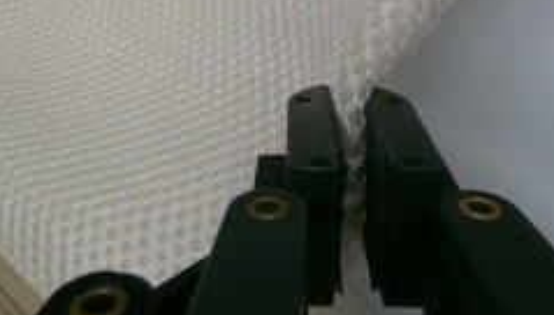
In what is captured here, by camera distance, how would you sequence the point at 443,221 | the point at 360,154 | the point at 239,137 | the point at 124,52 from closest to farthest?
the point at 443,221, the point at 360,154, the point at 239,137, the point at 124,52

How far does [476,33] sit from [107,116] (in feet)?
0.37

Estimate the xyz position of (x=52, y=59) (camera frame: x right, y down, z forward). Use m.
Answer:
(-0.076, -0.033, 0.171)

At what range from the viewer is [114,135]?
0.14 m

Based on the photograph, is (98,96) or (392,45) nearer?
(392,45)

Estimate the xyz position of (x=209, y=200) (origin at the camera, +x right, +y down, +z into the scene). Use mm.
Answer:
(-15, 10, 119)

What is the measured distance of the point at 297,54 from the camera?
0.13 m

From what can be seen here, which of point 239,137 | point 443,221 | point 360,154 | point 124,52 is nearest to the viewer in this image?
point 443,221

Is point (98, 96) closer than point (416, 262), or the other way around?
point (416, 262)

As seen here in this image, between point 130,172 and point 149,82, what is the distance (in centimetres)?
3.6

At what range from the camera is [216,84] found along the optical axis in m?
0.14

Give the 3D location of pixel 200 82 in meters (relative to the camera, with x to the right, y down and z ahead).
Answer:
(-0.022, -0.022, 0.147)

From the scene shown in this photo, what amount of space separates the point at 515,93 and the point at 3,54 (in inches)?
6.61

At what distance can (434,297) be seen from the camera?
75mm

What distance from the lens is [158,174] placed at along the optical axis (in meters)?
0.13

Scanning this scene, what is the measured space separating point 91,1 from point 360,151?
0.13 m

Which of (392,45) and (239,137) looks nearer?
(392,45)

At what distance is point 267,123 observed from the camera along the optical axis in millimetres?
128

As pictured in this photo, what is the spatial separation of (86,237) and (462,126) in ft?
0.34

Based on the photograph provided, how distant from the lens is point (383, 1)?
99 millimetres

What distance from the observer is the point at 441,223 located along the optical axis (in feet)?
0.22

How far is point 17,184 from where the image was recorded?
0.442 ft
